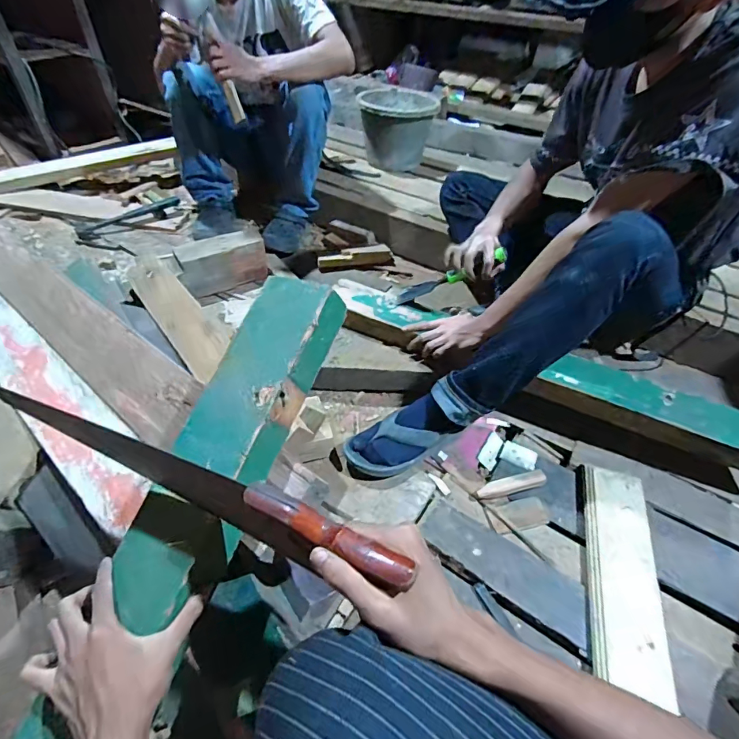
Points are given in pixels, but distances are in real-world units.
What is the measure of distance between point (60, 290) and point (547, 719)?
947mm

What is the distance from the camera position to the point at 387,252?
131.6 cm

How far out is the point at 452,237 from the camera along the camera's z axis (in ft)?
3.908

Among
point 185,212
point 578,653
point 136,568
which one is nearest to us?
point 136,568

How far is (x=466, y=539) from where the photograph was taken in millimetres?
768

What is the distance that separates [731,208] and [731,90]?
0.246 metres

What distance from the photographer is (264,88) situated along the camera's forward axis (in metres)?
1.231

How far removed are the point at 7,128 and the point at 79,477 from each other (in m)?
1.691

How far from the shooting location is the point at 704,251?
820 mm

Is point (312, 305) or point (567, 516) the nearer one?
point (312, 305)

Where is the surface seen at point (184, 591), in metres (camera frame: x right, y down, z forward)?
(-0.180, 0.216, 0.431)

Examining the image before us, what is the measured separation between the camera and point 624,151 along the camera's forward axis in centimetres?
82.2

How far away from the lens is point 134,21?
1498 millimetres

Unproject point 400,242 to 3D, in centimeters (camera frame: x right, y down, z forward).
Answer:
(9.3, -37.5, 131.3)

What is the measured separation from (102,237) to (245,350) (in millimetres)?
1082

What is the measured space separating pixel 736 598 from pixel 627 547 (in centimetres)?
18.7

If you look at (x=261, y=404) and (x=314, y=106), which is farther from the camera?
(x=314, y=106)

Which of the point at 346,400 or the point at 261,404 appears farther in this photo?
the point at 346,400

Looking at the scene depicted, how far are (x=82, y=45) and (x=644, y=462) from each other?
6.582 feet

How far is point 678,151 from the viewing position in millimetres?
646

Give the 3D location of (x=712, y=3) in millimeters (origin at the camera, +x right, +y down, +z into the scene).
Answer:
(459, -490, 592)

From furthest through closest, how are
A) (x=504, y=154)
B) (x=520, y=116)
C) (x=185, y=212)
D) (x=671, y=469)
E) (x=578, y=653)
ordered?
(x=520, y=116) → (x=504, y=154) → (x=185, y=212) → (x=671, y=469) → (x=578, y=653)

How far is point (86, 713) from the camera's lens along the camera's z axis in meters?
0.367
